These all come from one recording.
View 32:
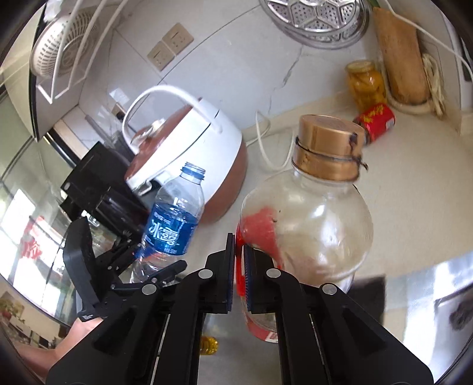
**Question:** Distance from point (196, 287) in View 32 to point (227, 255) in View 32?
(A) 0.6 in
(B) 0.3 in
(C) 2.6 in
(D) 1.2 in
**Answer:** D

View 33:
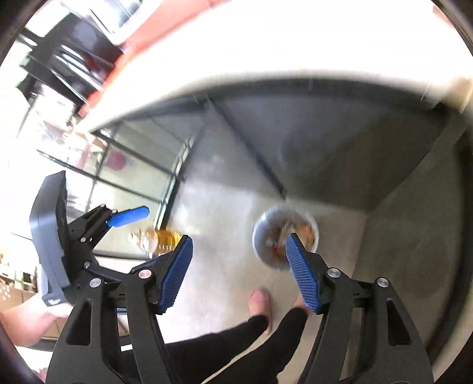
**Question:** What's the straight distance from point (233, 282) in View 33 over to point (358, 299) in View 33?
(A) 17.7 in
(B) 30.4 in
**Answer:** B

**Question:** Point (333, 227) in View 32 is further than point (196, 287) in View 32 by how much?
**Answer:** 0.8 in

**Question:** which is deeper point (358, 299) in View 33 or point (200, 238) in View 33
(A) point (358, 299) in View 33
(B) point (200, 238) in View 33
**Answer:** B

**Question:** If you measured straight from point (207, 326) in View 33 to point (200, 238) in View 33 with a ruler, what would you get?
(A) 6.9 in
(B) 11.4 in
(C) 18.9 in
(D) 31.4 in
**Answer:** C

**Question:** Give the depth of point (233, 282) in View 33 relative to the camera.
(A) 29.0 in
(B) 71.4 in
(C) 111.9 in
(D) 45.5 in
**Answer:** A

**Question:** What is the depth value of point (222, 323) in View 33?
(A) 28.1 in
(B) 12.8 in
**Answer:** A

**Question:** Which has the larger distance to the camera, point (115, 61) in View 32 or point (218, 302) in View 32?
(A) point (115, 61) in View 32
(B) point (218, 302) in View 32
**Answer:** A

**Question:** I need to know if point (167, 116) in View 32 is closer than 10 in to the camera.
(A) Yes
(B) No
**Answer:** B

